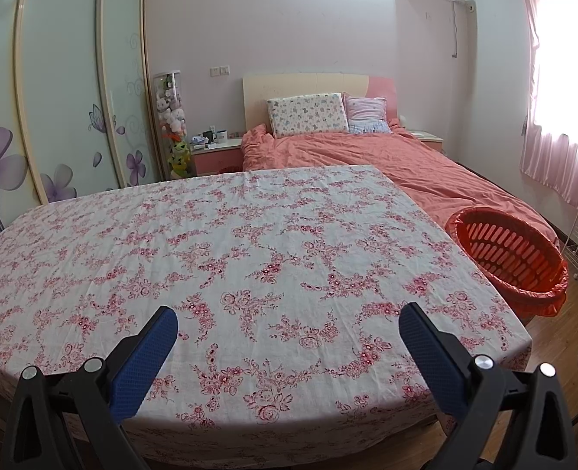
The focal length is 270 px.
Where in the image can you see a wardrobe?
(52, 92)

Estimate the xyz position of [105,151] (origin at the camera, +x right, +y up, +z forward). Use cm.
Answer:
(-118.6, 53.6, 137.6)

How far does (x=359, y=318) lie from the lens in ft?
0.880

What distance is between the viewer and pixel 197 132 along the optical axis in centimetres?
228.9

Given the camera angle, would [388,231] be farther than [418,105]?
No

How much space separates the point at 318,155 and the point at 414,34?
2.026 metres

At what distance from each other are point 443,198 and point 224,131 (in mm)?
1876

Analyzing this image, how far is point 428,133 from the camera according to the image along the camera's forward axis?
8.722 ft

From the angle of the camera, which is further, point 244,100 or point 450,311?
point 244,100

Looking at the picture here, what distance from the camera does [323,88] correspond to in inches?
85.74

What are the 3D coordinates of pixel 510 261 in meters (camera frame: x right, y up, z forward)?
(0.517, -0.063, 0.464)

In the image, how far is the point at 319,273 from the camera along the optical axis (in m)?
0.333

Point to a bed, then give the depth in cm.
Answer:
(399, 161), 158.1 cm

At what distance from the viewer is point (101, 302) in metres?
0.284

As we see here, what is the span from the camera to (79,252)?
1.251 ft

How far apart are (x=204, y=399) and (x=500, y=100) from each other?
335.9 cm

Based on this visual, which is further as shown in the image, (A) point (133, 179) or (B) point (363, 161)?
(A) point (133, 179)

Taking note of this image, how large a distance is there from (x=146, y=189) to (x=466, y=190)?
1.399 metres

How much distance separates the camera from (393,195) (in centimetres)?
52.0

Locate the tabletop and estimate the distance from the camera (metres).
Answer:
(247, 261), 0.357 metres
